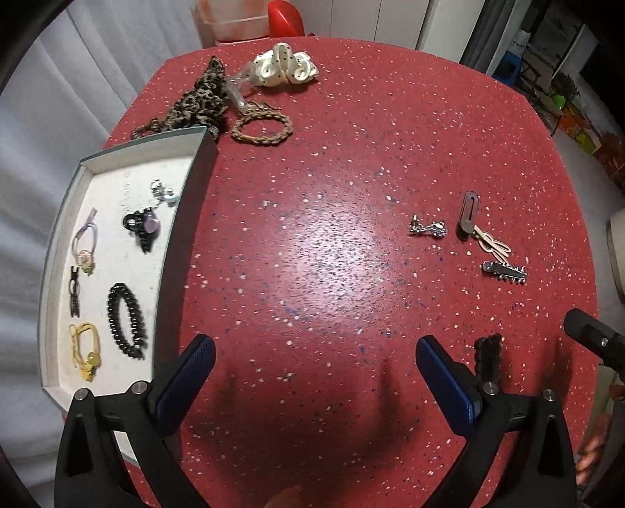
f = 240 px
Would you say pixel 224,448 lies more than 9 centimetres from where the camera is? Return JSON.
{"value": true}
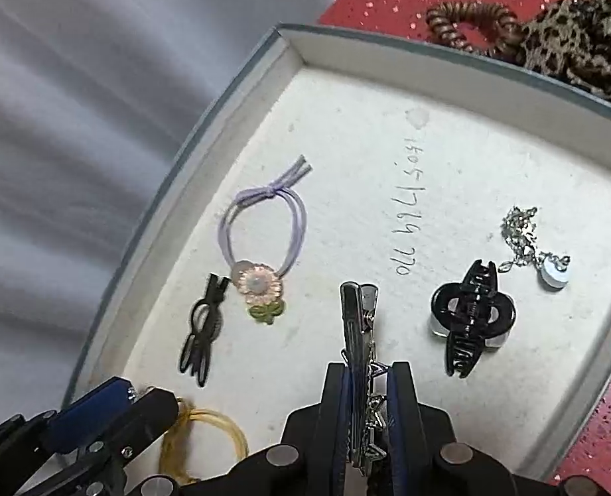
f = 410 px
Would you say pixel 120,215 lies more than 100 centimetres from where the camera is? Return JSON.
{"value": false}
